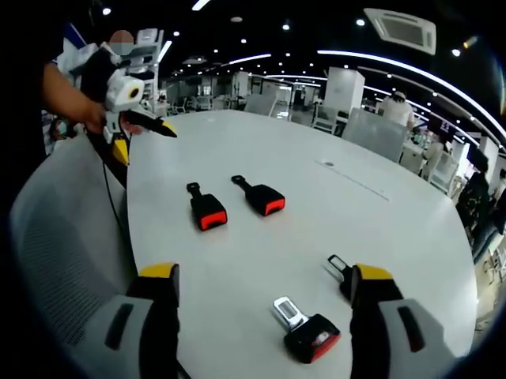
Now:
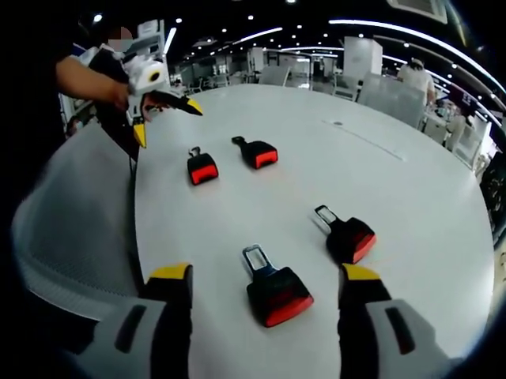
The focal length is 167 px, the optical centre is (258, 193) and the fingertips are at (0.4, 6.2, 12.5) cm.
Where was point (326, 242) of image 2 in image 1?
[339, 287]
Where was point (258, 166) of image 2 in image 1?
[266, 213]
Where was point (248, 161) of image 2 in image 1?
[254, 206]
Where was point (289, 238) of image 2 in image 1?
[309, 287]
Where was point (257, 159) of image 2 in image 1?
[267, 207]
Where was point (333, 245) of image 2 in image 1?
[348, 290]
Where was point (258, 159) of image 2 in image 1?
[268, 207]
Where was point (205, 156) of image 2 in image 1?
[211, 199]
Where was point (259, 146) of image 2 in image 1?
[266, 192]
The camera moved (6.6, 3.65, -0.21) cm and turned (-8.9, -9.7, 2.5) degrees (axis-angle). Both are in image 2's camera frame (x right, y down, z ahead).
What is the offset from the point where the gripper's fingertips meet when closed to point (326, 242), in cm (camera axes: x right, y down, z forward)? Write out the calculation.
In image 1: (339, 287)
Lens distortion: too large to triangulate
Estimated depth ≈ 18.7 cm
Right of the camera ≈ 8.3 cm
Down from the camera ≈ 6.0 cm
From the fingertips = (right, down, depth) - fingertips = (8.3, 6.0, 18.7) - (0.4, 6.2, 12.5) = (7.9, -0.2, 6.2) cm
Between the fingers? no
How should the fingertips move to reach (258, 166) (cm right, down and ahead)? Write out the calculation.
In image 1: (266, 213)
Lens distortion: small
Corrected for the turn = (266, 213) rotated by (8.9, 9.7, -2.5) degrees = (295, 186)
Disparity in x = 295 - 258 = 37 px
Pixels from centre = 295 - 258 = 37 px
Depth = (focal length * move right - pixels from centre * move ahead) / disparity = (167 * 6.6 - 37 * (-0.21)) / 37 = (1102.2 - (-7.77)) / 37 = 1109.97 / 37 = 30.0 cm
Right of the camera = (x - centre x) * depth / focal length = (258 - 258) * 30.0 / 167 = 0.0 cm
Down from the camera = (y - centre y) * depth / focal length = (166 - 193) * 30.0 / 167 = -4.9 cm
From the fingertips = (right, down, depth) - fingertips = (0.0, -4.9, 30.0) - (0.4, 6.2, 12.5) = (-0.4, -11.1, 17.5) cm
Between the fingers? no
